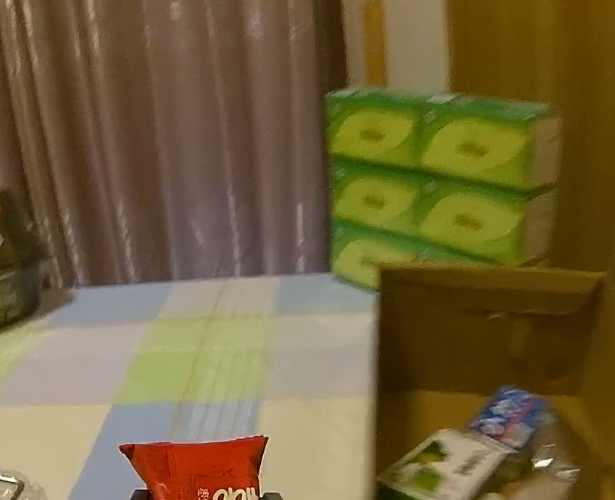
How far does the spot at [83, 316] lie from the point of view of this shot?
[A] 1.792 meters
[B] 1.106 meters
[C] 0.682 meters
C
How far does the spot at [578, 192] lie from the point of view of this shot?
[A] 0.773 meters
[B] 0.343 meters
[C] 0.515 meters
A
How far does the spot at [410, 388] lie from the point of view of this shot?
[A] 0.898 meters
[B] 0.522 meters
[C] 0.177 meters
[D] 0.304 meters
B
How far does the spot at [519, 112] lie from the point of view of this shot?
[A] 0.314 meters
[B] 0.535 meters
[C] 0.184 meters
B
